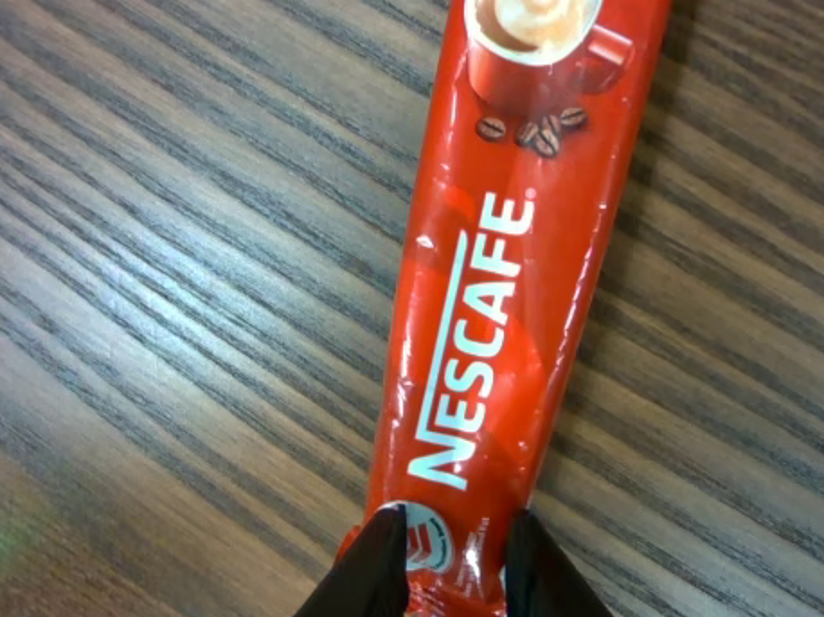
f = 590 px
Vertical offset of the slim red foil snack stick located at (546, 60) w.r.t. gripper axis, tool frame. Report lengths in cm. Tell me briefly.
Looks like 7.1cm up.
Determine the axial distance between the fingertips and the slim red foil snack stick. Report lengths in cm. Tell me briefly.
About 1.2cm.
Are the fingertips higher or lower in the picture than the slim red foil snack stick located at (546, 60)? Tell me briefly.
The fingertips are lower in the picture.
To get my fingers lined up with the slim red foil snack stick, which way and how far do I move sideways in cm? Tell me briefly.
Close to 1.2cm right.
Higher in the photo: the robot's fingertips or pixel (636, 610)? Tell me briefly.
The robot's fingertips are higher in the photo.
